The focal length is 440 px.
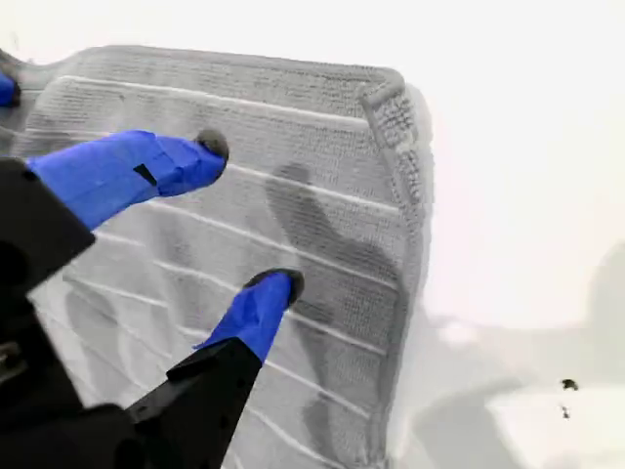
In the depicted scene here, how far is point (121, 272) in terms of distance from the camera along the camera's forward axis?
205mm

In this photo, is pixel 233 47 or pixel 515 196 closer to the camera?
pixel 515 196

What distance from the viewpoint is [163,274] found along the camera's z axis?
19.3cm

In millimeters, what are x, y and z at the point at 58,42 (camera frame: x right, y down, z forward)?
(-145, -107, 248)

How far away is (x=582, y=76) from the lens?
118mm

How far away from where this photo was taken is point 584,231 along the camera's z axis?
121mm

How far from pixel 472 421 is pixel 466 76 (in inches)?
4.30

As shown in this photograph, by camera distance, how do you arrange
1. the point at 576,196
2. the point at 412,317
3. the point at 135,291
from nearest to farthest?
the point at 576,196, the point at 412,317, the point at 135,291

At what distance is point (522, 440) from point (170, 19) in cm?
21.5

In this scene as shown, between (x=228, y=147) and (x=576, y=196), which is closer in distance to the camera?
(x=576, y=196)

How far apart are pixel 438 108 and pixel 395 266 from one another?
0.171 feet

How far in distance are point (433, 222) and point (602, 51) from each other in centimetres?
6.4

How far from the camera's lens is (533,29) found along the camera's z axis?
12.3 centimetres

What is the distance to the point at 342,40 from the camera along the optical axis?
0.155 m

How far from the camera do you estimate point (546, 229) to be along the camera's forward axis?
0.126 m

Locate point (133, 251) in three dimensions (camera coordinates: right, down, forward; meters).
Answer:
(-0.082, 0.008, 0.199)

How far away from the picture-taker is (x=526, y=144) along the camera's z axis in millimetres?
127

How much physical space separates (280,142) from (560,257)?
9.4 cm

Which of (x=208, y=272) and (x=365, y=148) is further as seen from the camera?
(x=208, y=272)

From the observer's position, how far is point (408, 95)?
0.144 m

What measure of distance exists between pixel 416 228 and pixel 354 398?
0.069m

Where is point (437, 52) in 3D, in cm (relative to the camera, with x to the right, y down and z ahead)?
(3.8, -5.7, 13.8)

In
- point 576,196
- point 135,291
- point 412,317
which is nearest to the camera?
point 576,196
